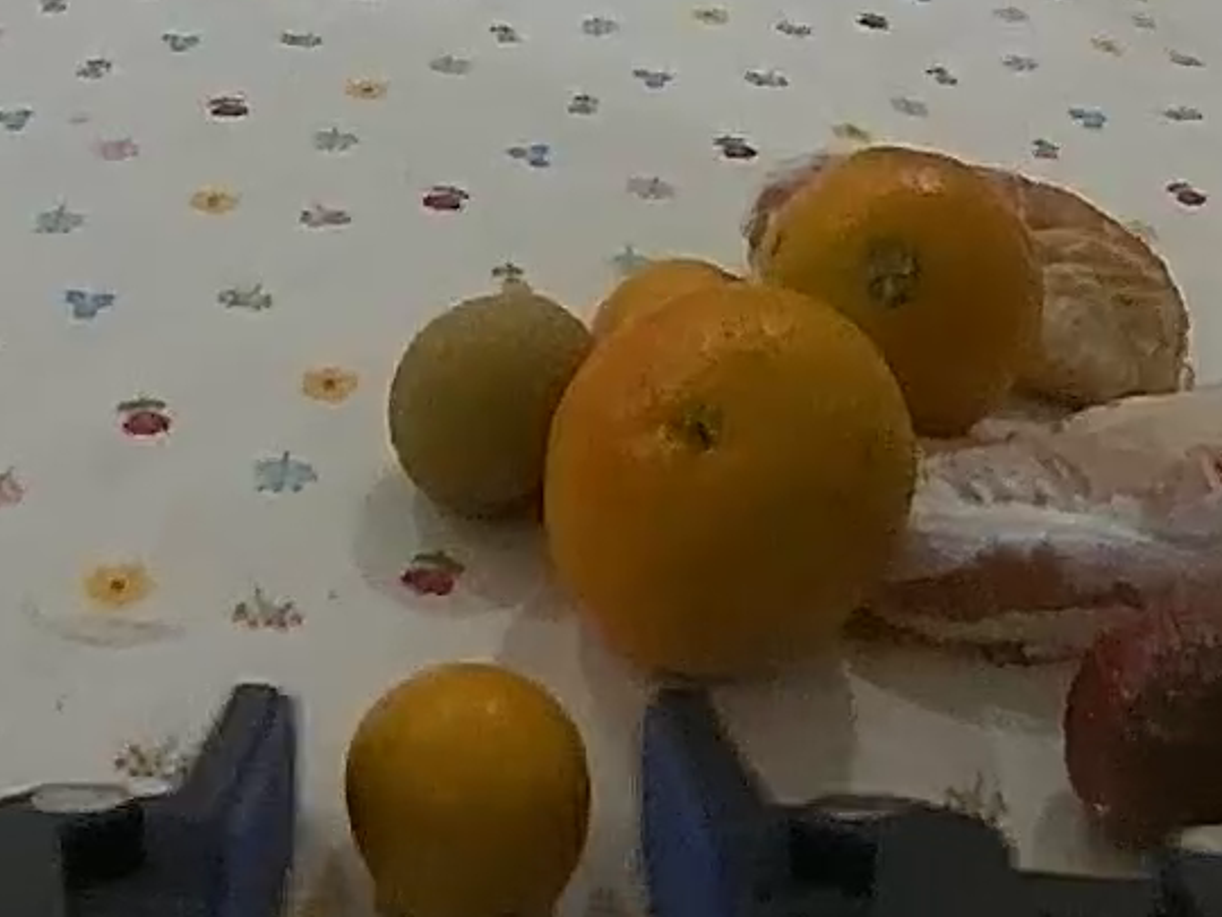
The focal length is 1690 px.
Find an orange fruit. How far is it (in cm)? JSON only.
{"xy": [727, 449], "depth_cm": 17.3}
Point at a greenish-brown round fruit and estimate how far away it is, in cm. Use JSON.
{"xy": [476, 388], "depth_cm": 20.2}
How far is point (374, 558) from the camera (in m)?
0.20
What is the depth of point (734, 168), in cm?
29.3
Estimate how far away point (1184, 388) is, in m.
0.24
